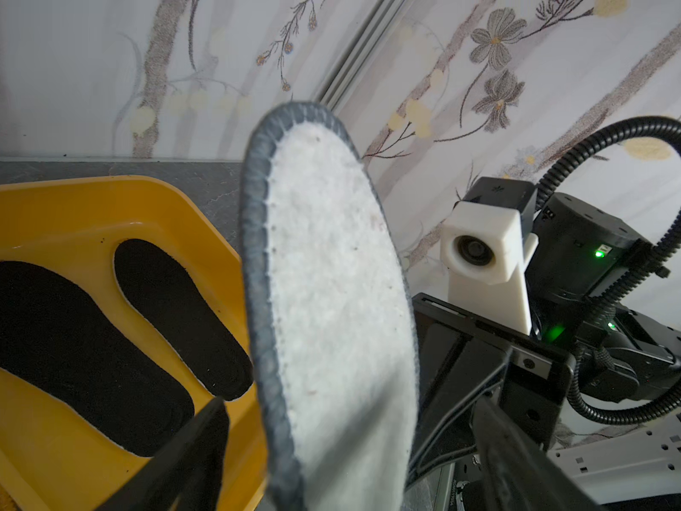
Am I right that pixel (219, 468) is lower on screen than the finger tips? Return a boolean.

true

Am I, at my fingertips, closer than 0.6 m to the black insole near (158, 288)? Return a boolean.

true

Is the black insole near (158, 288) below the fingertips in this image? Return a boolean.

false

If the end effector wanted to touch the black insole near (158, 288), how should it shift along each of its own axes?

0.241 m left, 0.108 m down and 0.232 m forward

